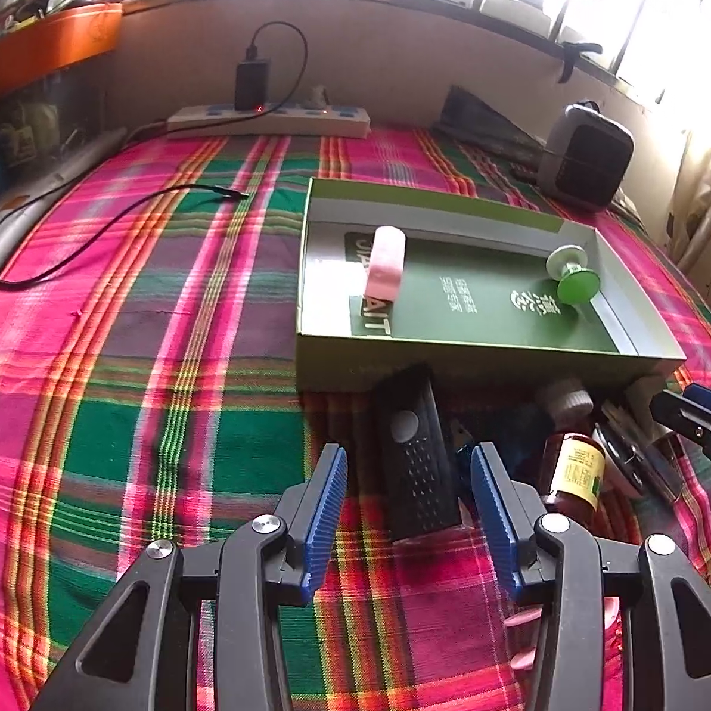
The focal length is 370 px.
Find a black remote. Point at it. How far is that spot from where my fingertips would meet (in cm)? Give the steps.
Where the fingertips would meet: pixel (405, 454), depth ≈ 13.1 cm
Black remote: pixel (416, 460), depth ≈ 12.5 cm
Ahead = object depth - fingertip depth = 12.5 - 13.1 = -0.6 cm
Right of the fingertips ≈ 0.4 cm
Down from the fingertips ≈ 0.1 cm
Straight-line distance = √(ahead² + right² + down²) = √((-0.6)² + 0.4² + 0.1²) = 0.7 cm
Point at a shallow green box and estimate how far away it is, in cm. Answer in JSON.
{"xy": [484, 364], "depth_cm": 15.8}
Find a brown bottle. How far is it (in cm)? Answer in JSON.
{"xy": [576, 472], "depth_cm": 12.7}
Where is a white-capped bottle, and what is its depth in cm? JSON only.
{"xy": [568, 398], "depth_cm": 15.9}
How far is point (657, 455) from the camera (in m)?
0.170
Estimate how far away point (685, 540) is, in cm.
14.6
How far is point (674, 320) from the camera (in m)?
0.301
